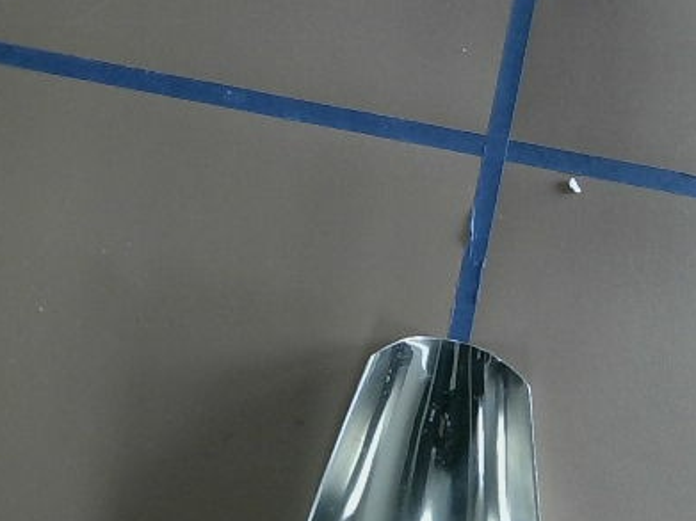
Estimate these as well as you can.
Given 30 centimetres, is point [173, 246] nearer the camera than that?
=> No
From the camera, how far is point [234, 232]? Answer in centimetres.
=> Looks like 37.5 centimetres.
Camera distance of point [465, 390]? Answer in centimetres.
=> Its depth is about 35.1 centimetres.
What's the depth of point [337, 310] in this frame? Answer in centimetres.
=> It's 36.9 centimetres away.
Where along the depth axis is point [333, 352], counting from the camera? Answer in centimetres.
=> Roughly 36.8 centimetres from the viewpoint.
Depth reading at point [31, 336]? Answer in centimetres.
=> Approximately 37.8 centimetres.
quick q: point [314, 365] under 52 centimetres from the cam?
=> Yes
